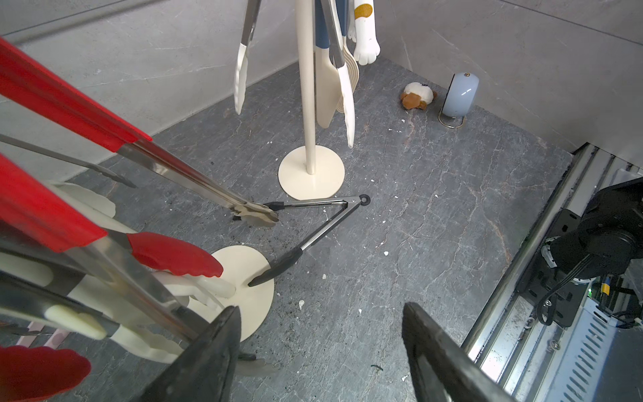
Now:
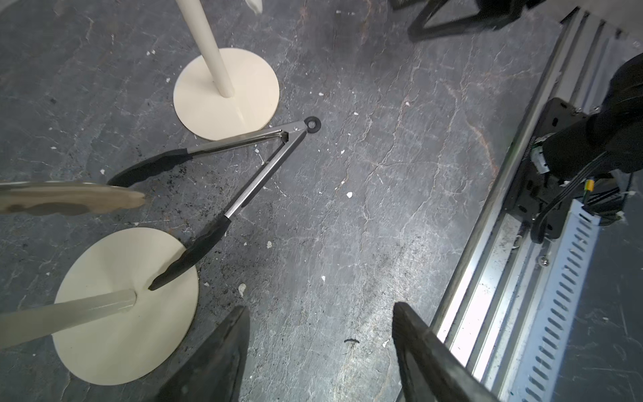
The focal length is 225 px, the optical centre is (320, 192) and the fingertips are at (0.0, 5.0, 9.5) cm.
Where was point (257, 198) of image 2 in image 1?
[320, 242]
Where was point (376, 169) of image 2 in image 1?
[408, 238]
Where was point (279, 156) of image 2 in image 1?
[339, 217]
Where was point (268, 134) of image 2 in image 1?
[333, 201]
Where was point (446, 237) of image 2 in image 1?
[462, 303]
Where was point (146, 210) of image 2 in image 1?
[250, 236]
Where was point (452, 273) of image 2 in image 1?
[467, 334]
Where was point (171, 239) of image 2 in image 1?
[262, 258]
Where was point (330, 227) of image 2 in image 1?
[369, 274]
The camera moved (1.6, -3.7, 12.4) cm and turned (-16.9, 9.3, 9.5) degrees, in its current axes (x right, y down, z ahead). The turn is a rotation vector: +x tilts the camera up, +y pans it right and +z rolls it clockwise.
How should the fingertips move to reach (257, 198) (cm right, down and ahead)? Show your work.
In image 1: (320, 242)
Lens distortion: small
With the camera's turn undone = (320, 242) rotated by (16.9, -9.3, -9.5) degrees = (286, 178)
Disparity in x = 286 - 257 = 29 px
Pixels from centre = 286 - 320 = -34 px
Depth = (focal length * move right - pixels from centre * move ahead) / disparity = (225 * 1.6 - (-34) * 12.4) / 29 = (360 - (-421.6)) / 29 = 781.6 / 29 = 27.0 cm
Right of the camera = (x - centre x) * depth / focal length = (257 - 320) * 27.0 / 225 = -7.6 cm
Down from the camera = (y - centre y) * depth / focal length = (198 - 192) * 27.0 / 225 = 0.7 cm
Offset = (right, down, depth) - fingertips = (-7.6, 0.7, 27.0) - (0.0, 5.0, 9.5) = (-7.6, -4.3, 17.5) cm
Between the fingers? no
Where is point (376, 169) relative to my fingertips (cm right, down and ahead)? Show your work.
In image 1: (408, 238)
Lens distortion: small, but non-square pixels can throw off triangulation
Depth by eye: about 29.3 cm
Right of the camera: about 7.3 cm
Down from the camera: about -2.8 cm
Offset = (right, down, depth) - fingertips = (7.3, -2.8, 29.3) - (0.0, 5.0, 9.5) = (7.3, -7.8, 19.8) cm
Between the fingers? no
